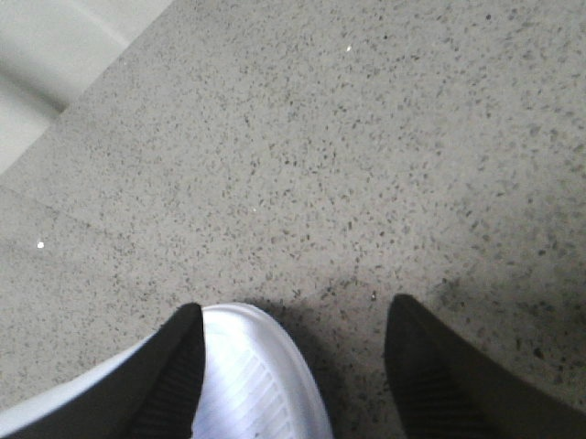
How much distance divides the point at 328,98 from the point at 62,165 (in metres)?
0.247

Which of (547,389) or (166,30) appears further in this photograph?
(166,30)

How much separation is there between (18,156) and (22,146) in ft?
0.037

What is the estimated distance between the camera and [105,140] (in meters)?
0.338

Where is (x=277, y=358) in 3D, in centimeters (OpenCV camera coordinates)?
(-0.6, 4.7, 14.1)

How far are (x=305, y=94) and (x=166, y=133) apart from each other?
10.9 centimetres

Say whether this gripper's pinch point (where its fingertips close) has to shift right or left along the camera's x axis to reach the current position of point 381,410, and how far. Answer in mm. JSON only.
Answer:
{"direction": "right", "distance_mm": 27}

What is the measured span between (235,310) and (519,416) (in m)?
0.113

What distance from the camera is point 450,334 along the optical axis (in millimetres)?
92

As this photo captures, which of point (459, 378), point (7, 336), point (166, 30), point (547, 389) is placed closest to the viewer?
point (459, 378)

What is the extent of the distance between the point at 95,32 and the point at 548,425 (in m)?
0.418

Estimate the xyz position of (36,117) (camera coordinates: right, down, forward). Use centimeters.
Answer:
(-23.6, -8.4, 41.1)

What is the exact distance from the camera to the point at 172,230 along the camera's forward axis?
24.5 centimetres

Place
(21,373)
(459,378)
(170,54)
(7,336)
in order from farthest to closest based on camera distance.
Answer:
(170,54) > (7,336) > (21,373) > (459,378)

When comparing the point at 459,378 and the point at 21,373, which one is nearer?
the point at 459,378

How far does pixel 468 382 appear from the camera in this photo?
7.4cm

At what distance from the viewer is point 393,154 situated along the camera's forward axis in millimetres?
184

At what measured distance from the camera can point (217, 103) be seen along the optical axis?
0.899 ft

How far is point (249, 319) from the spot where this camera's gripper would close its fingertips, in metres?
0.042

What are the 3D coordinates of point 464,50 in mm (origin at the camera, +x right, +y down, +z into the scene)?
(69, -66, 186)

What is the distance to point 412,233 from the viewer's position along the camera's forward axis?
0.164 metres

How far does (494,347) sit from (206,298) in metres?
0.126

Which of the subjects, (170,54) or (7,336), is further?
(170,54)

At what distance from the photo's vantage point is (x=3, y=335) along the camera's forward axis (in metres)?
0.301

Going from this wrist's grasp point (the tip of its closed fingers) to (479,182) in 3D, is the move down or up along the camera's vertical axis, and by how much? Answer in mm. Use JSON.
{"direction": "up", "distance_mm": 42}

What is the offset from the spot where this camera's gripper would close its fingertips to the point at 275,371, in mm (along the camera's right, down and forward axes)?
(-7, 19, 24)

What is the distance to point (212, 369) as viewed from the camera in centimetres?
16.6
